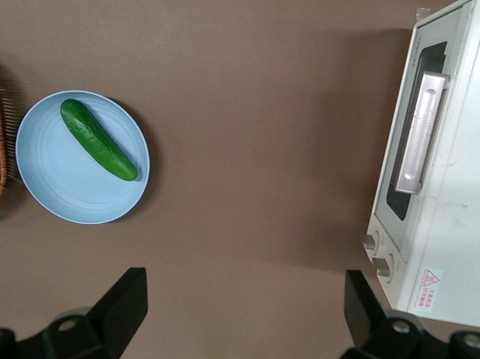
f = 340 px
The length of the cucumber is about 16.1cm.
To fit around the plate, the fingers should spread 22.9cm.
The vector from the cucumber at (78, 118) to the plate at (63, 176) has a length of 12.6cm.
The cucumber is roughly 4.1cm across.
